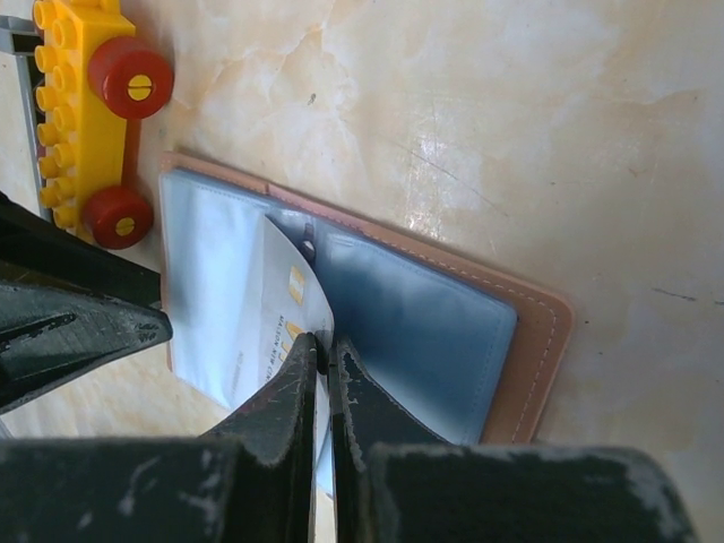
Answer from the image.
How far away does the surface at (334, 272) sit from the point where this was shot?
(1) 52 centimetres
(2) 15 centimetres
(3) 28 centimetres
(4) 97 centimetres
2
Next, the distance between the surface at (346, 379) and the white credit card at (277, 303).
(1) 7 centimetres
(2) 25 centimetres
(3) 4 centimetres
(4) 13 centimetres
1
Tell me if the white credit card at (277, 303) is nearer to the camera than 39 centimetres.
(1) Yes
(2) No
1
Find the depth of the surface at (346, 379).
(1) 5 centimetres
(2) 10 centimetres
2
Seen from the camera, which is farther off, the surface at (688, 310) or the surface at (149, 399)?
(1) the surface at (149, 399)
(2) the surface at (688, 310)
1
In this picture, how far from the camera is the surface at (660, 382)?
(1) 6 centimetres
(2) 10 centimetres
2
Estimate the camera's range to the surface at (721, 431).
(1) 10 centimetres
(2) 20 centimetres
(3) 14 centimetres
(4) 7 centimetres
1
